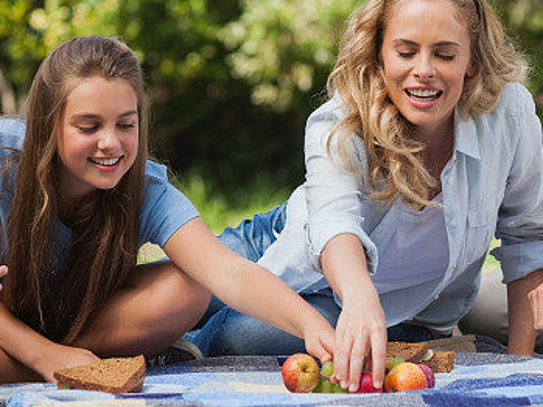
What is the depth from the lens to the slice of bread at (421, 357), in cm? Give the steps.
Edge pixels: (387, 354), (455, 358)
Real span across the line of sight ≈ 19.6 cm
Span in the image = √((455 - 387)² + (358 - 354)²) = 68 px
Focal length ≈ 1320 px
Distance from the camera = focal length · real span / span in the image = 1320 · 19.6 / 68 = 380.5 cm
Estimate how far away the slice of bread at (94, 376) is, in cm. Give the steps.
Edge pixels: (53, 381), (146, 372)
Real span across the line of sight ≈ 25.1 cm
Span in the image = √((146 - 53)² + (381 - 372)²) = 93 px
Distance from the camera = focal length · real span / span in the image = 1320 · 25.1 / 93 = 356.3 cm
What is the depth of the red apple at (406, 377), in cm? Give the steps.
Edge pixels: (384, 381), (434, 381)
Real span across the line of sight ≈ 13.4 cm
Span in the image = 434 - 384 = 50 px
Distance from the camera = focal length · real span / span in the image = 1320 · 13.4 / 50 = 353.8 cm
